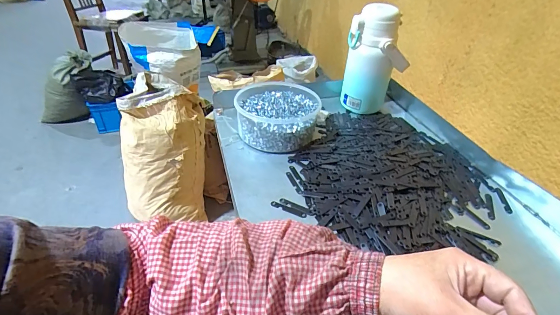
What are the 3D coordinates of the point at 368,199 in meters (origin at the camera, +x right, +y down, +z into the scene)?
(0.121, 0.058, 0.429)

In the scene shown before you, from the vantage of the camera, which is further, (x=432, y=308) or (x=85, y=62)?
(x=85, y=62)

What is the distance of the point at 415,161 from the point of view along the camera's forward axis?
0.509 metres

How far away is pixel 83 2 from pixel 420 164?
270.3 cm

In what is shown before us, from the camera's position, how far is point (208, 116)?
63.24 inches

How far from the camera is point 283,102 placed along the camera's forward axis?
0.575m

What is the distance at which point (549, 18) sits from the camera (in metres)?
1.054

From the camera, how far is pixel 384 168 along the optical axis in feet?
1.586

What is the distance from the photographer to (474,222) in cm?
42.3

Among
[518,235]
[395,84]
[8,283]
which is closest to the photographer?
[8,283]

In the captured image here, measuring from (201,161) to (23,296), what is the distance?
3.729 ft

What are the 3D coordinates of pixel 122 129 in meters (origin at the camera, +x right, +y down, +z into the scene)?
(-0.585, -0.103, 1.167)

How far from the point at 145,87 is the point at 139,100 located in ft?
0.617

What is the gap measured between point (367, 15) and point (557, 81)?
901 millimetres

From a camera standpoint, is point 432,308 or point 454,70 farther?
point 454,70

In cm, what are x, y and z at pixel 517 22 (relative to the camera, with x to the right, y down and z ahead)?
(86.3, -49.0, 114.2)

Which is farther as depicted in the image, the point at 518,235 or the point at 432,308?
the point at 518,235

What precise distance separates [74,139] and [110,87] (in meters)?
0.428

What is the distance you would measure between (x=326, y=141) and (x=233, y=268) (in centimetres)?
33.8

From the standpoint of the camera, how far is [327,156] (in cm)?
52.2

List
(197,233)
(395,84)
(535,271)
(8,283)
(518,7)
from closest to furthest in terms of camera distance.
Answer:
(8,283) < (197,233) < (535,271) < (395,84) < (518,7)

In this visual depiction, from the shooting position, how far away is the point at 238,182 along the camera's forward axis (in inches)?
18.65

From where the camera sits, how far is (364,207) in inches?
16.55
